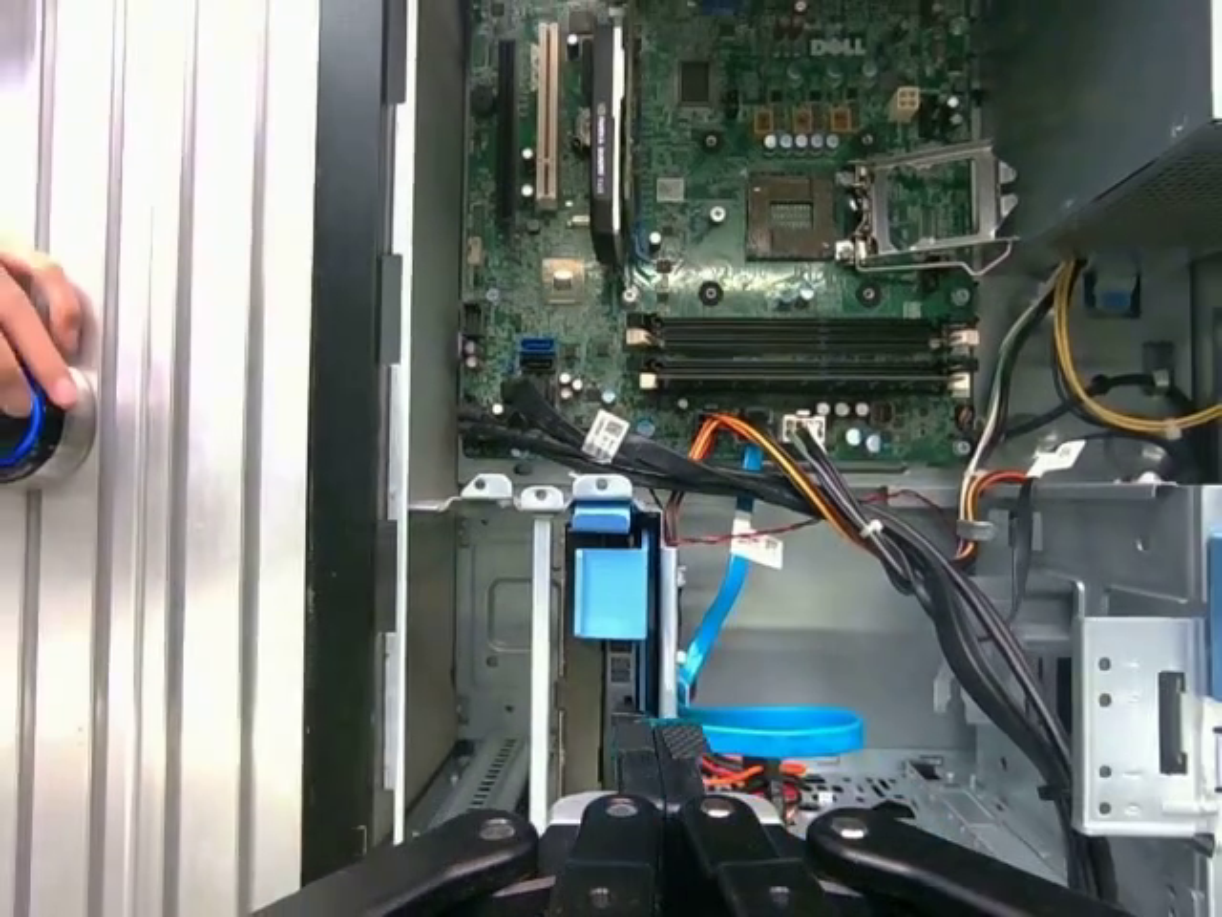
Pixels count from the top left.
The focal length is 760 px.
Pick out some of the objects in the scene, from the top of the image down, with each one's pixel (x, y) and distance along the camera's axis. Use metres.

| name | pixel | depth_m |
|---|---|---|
| black memory slot | [606, 48] | 0.302 |
| black memory slot | [506, 67] | 0.368 |
| metal CPU socket bracket | [871, 249] | 0.358 |
| yellow cable | [1064, 285] | 0.339 |
| green computer motherboard | [726, 289] | 0.363 |
| black memory slot | [669, 373] | 0.336 |
| blue plastic drive latch | [610, 583] | 0.222 |
| black cable bundle | [982, 650] | 0.258 |
| blue flat SATA cable | [760, 732] | 0.233 |

